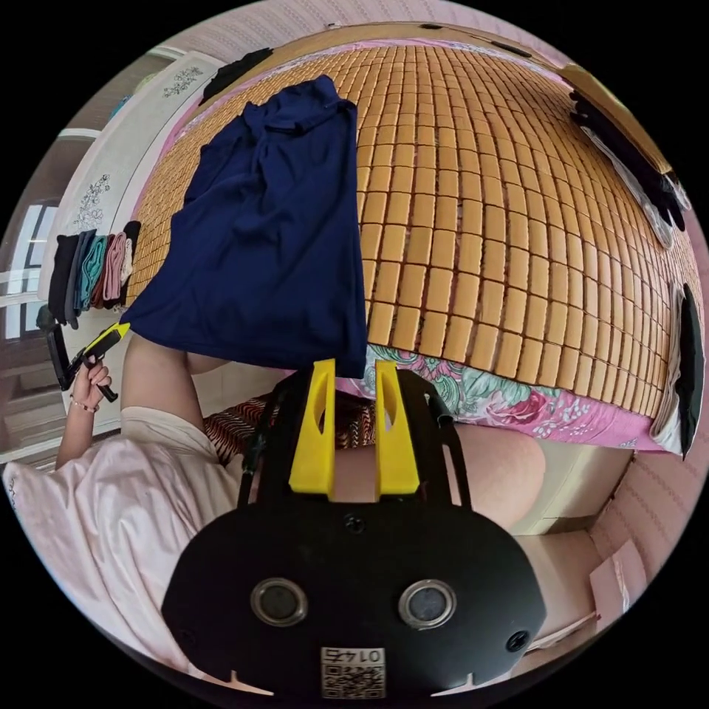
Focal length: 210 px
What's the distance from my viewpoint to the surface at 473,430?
approximately 6.7 inches
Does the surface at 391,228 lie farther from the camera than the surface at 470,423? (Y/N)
N
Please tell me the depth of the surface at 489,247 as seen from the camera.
approximately 4.7 inches
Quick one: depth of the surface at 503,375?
approximately 5.0 inches
